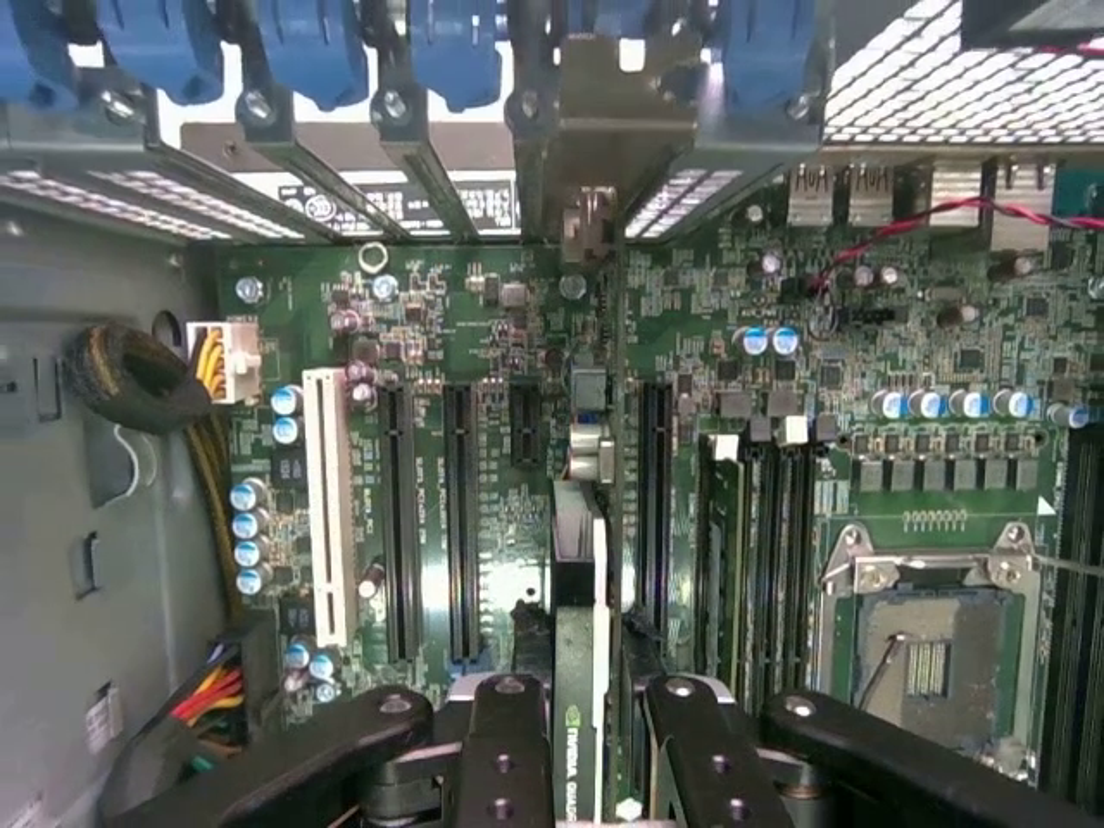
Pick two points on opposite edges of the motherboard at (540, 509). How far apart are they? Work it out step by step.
Physical size ~ 27.1 cm
Edge pixels: (236, 530), (1063, 473)
Apparent size = sqrt((1063 - 236)**2 + (530 - 473)**2) = 829 px
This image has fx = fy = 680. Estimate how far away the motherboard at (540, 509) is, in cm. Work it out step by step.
Depth = focal length * physical size / apparent size = 680 * 27.1 / 829 = 22.2 cm
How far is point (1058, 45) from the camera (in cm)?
8.7
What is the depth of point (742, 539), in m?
0.222
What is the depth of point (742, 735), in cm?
9.1
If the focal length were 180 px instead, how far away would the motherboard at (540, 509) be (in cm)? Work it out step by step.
Depth = focal length * physical size / apparent size = 180 * 27.1 / 829 = 5.9 cm
